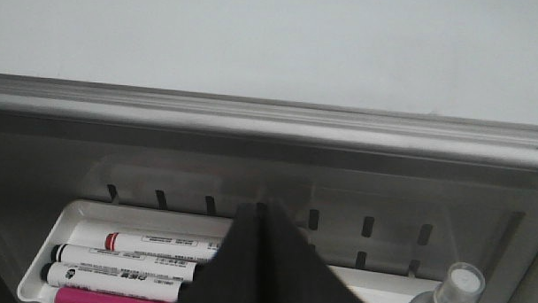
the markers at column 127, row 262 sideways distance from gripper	Left by 3.8 inches.
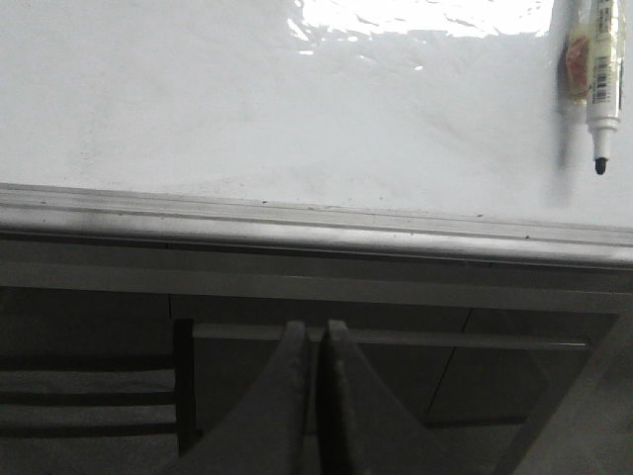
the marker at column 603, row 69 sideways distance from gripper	Right by 5.3 inches.
